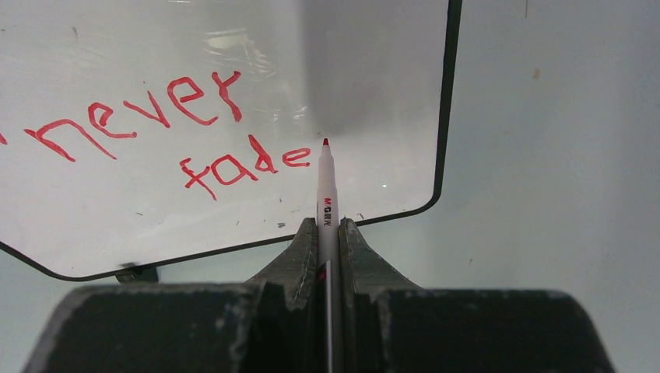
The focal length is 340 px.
Q: Taking depth into account, what's the distance between the spot at (x=399, y=141) and the spot at (x=622, y=300)? Reply in plain English.
A: 0.235 m or so.
Q: What is the distance between the spot at (x=561, y=207) and the spot at (x=591, y=255), measured point to point? Reply in plain English.
A: 0.045 m or so.
Q: Would you say the spot at (x=561, y=207) or the spot at (x=399, y=141) is farther from the camera? Reply in plain English.
A: The spot at (x=561, y=207), I'd say.
Q: Taking the spot at (x=139, y=22) as the reference, how far behind it is the spot at (x=591, y=255) in depth? Reply in plain English.
A: It's 0.132 m deeper.
Q: How far back from the lens is the spot at (x=555, y=114)? Reply in plain English.
A: Roughly 0.264 m from the viewpoint.
Q: How far is the spot at (x=622, y=300) from where the picture was taken? Reply in plain English.
A: Somewhere near 0.264 m.
